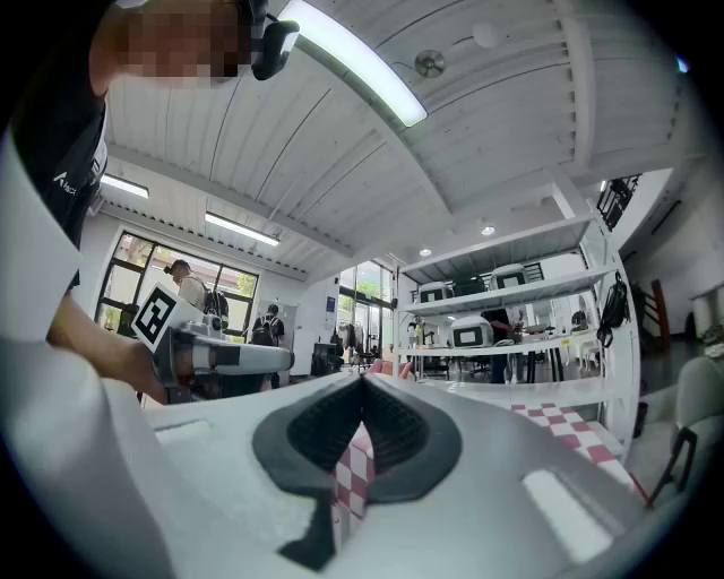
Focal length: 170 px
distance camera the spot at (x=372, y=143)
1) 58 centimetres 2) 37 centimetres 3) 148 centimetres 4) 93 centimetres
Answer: 3)
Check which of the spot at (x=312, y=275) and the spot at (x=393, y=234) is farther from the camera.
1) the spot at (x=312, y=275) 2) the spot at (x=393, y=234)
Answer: 1)
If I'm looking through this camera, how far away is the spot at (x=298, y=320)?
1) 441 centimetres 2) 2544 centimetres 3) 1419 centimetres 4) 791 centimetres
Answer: 1)
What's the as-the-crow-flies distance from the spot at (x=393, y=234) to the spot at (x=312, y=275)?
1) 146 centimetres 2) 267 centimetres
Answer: 2)
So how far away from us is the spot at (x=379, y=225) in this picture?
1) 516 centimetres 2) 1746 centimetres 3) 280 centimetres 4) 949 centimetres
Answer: 3)
